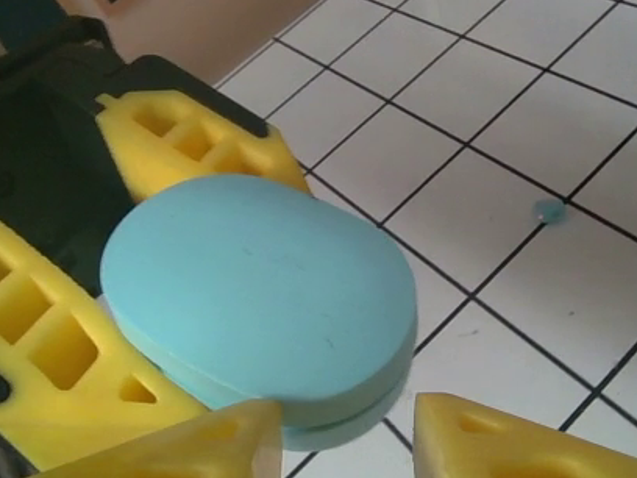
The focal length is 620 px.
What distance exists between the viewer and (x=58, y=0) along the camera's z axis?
2.052 ft

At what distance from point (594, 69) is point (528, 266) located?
194 millimetres

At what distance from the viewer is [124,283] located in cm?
10.8

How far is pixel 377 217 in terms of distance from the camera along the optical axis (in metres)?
0.50

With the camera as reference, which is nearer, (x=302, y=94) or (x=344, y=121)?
(x=344, y=121)

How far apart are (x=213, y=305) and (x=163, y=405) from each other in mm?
20

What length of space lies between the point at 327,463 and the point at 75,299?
31.9cm

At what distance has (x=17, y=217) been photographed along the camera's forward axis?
154 mm

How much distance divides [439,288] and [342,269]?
349mm

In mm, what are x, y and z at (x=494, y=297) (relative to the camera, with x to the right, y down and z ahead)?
(119, 39, 419)

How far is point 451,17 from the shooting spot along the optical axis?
0.60m

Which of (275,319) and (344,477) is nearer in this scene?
(275,319)

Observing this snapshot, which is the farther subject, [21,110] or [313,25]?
[313,25]

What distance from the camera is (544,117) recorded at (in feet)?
1.60

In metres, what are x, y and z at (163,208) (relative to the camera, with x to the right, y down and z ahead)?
(-0.029, -0.006, 0.115)

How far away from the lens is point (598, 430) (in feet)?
1.15

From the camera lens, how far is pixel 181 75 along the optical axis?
0.15m
